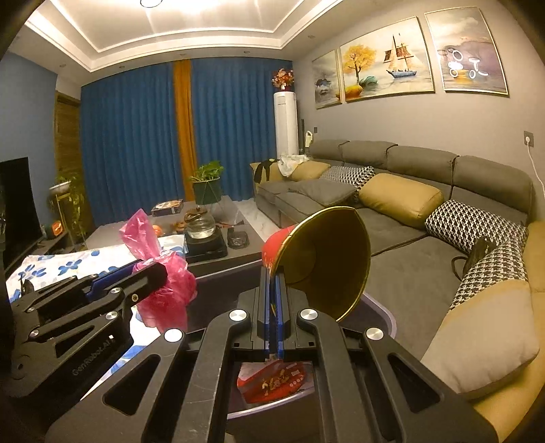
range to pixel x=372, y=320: 18.9 cm
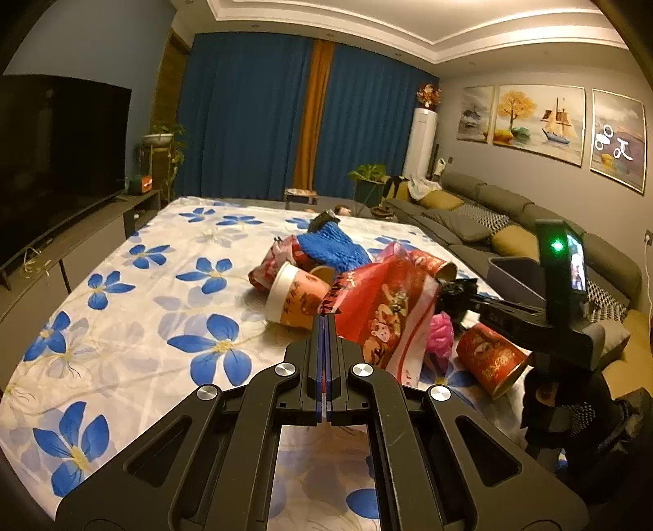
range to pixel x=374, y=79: 279.0 cm
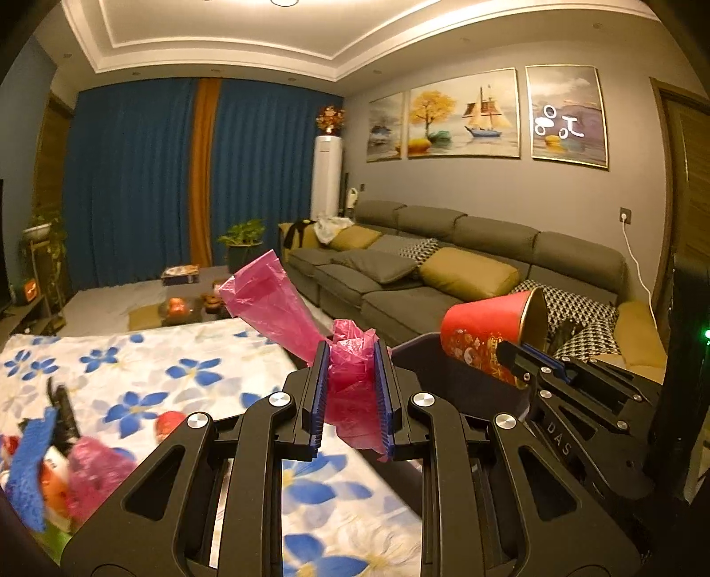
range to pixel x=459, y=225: 189.3 cm
